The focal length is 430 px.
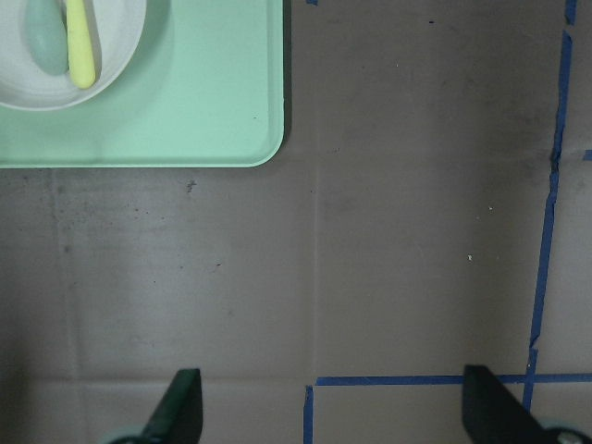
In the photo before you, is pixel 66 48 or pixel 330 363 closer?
pixel 66 48

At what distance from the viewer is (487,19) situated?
0.391 m

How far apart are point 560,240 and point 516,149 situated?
0.104m

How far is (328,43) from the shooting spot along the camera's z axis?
393 mm

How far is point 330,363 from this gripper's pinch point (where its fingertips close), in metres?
0.306

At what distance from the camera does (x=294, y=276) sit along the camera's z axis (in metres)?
0.434

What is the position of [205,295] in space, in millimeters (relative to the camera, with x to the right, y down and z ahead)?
(-93, 75, 436)

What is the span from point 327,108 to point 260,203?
0.110 m

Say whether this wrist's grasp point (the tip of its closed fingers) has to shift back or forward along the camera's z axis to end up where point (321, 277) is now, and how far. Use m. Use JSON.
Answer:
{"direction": "forward", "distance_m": 0.274}

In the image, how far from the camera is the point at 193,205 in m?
0.419

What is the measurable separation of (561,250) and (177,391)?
0.431 metres

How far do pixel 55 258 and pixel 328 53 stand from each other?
1.093ft

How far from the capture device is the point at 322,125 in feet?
1.335

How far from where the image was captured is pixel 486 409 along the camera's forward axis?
0.416ft

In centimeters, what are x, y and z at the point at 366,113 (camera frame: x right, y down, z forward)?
(6.5, -10.3, 40.6)

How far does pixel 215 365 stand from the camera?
0.451 m

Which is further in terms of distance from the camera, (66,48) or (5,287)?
(5,287)

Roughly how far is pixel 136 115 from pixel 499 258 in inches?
14.97

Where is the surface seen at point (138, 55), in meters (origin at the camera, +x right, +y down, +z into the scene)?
(-0.146, -0.152, 0.392)

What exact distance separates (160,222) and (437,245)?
0.275 metres

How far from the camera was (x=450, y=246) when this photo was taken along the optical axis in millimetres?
431

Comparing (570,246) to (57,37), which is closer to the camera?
(57,37)

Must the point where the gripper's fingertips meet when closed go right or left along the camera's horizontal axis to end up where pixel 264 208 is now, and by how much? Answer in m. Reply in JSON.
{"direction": "left", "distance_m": 0.045}

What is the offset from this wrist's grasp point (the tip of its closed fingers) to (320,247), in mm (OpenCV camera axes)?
(11, -32, 269)

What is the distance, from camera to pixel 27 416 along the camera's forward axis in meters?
0.460
